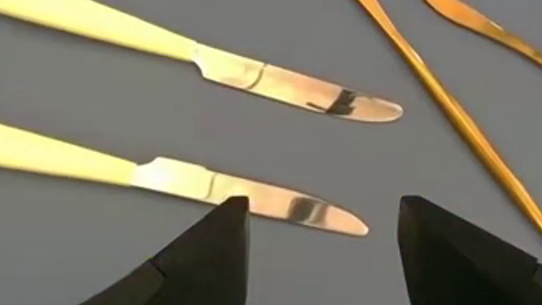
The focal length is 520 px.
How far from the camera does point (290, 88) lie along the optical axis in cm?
25.6

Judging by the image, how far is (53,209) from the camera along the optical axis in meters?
0.221

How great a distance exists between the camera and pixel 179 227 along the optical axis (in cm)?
22.8

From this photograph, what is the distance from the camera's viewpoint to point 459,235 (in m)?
0.086

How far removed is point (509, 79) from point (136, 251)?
0.215 m

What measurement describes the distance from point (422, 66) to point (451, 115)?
0.099 feet

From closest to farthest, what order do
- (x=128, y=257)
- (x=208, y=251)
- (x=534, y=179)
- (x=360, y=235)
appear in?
(x=208, y=251)
(x=128, y=257)
(x=360, y=235)
(x=534, y=179)

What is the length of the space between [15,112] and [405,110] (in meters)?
0.186

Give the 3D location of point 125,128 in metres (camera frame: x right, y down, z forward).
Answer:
(-0.066, -0.011, 0.236)

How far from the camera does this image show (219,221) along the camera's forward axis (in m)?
0.091

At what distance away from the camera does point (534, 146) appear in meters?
0.273

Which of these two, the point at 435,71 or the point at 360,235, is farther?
the point at 435,71

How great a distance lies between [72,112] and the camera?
0.234 metres

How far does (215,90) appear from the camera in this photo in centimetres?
24.9

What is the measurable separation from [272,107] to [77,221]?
0.102 m

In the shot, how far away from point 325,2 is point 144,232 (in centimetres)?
15.2

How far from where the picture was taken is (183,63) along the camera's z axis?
9.86 inches

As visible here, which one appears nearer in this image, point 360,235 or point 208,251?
point 208,251

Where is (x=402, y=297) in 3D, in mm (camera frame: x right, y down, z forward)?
(59, 65, 236)

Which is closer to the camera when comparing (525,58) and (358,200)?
(358,200)

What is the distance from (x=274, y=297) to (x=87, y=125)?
0.113 meters

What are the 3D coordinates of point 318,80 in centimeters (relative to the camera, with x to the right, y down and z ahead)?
(2.4, -3.6, 26.0)

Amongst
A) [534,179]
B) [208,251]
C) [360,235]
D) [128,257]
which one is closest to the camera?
[208,251]
